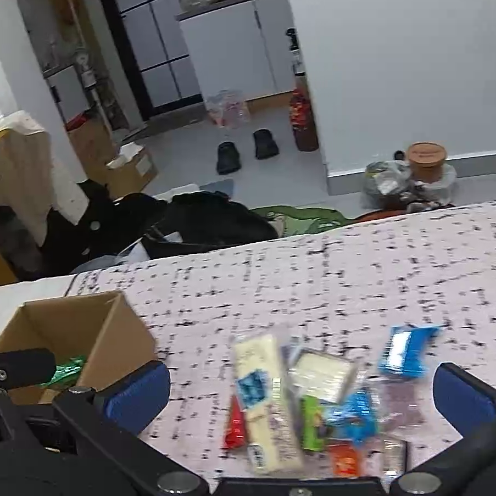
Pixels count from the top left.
Does a 5.4 centimetres opening suffice to grasp the blue packet seen at x=403, y=349 across its width?
[a] Yes
[b] No

a

How far would I have to move to get from the square pale packet seen at x=322, y=373 to the blue packet seen at x=403, y=349 in a straight line?
[a] 7.2 centimetres
[b] 10.3 centimetres

a

Depth to the square pale packet seen at x=322, y=373, please.
[a] 34.1 centimetres
[b] 15.5 centimetres
[c] 10.5 centimetres
[d] 23.0 centimetres

a

How far off is the blue packet seen at x=403, y=349 from whoever took this picture?
[a] 66.4 centimetres
[b] 33.1 centimetres

b

